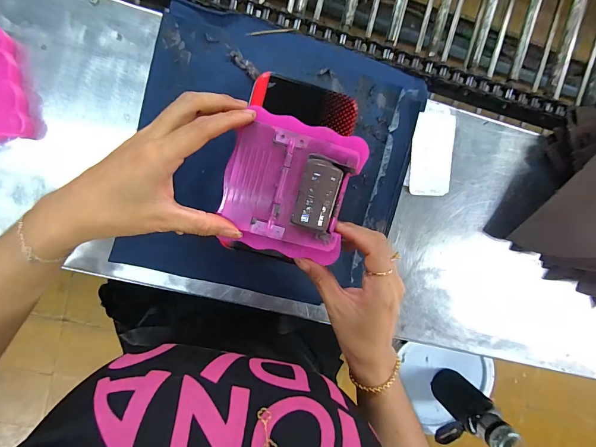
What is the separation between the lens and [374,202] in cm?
41.5

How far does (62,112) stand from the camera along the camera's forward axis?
1.154ft

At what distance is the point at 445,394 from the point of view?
35.05 inches

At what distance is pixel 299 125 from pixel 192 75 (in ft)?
0.568

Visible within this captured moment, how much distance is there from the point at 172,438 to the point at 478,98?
1.624 feet

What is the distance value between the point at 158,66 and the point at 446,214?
1.248 feet

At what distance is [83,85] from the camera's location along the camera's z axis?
350 millimetres

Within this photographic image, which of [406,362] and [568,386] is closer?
[406,362]

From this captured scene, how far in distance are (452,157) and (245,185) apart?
28.8 cm

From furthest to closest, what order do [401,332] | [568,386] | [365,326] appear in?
[568,386] > [401,332] > [365,326]

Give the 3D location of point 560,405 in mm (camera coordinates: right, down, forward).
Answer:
(1088, 757, 1468)

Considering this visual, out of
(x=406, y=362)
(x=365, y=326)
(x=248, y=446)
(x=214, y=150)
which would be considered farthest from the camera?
(x=406, y=362)

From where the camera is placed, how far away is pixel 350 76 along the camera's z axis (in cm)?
38.6

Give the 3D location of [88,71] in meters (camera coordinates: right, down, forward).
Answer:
(-0.226, -0.163, 0.349)

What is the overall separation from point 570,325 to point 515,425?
1.230 meters

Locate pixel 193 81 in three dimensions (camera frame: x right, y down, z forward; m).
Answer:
(-0.115, -0.156, 0.363)

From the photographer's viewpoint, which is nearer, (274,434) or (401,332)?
(274,434)

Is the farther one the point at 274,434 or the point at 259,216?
the point at 259,216

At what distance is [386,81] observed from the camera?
0.395 m

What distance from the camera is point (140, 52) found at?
354 mm

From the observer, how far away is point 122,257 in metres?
0.364

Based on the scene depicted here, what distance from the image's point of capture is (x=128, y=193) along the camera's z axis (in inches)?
8.67

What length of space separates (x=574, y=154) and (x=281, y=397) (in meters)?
0.430
